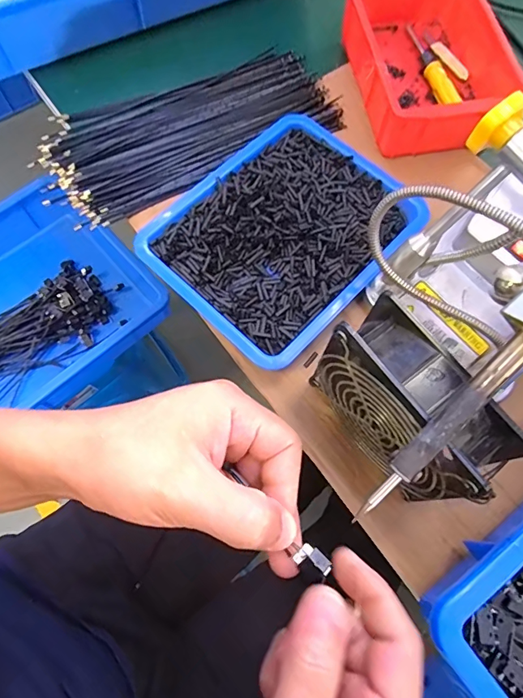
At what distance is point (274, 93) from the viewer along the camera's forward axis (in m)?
0.48

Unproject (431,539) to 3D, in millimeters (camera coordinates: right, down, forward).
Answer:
(124, 139, 326)

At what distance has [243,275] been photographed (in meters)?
0.39

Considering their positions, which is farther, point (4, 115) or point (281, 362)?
point (4, 115)

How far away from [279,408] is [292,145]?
0.833 feet

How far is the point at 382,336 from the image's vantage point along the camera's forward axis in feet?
0.90

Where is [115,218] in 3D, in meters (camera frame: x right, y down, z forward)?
(-0.137, -0.122, 0.418)

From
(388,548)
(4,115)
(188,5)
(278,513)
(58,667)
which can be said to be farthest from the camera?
(4,115)

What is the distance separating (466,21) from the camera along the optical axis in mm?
479

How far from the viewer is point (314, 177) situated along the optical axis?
406 mm

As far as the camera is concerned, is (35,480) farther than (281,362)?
No

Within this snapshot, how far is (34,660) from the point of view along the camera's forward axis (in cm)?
35.4

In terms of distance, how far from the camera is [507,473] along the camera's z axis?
0.34m

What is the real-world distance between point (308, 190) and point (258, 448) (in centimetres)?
26.4

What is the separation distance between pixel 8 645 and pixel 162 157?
0.45 m

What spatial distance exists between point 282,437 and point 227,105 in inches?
15.51

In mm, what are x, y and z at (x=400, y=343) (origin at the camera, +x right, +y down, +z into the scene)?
(83, -4, 265)

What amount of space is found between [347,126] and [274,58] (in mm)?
125

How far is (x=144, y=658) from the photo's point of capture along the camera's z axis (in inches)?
16.30

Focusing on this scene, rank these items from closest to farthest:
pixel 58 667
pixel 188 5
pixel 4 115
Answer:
pixel 58 667
pixel 188 5
pixel 4 115

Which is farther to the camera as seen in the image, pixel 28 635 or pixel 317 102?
pixel 317 102

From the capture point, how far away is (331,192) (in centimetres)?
40.0

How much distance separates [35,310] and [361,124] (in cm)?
49.8
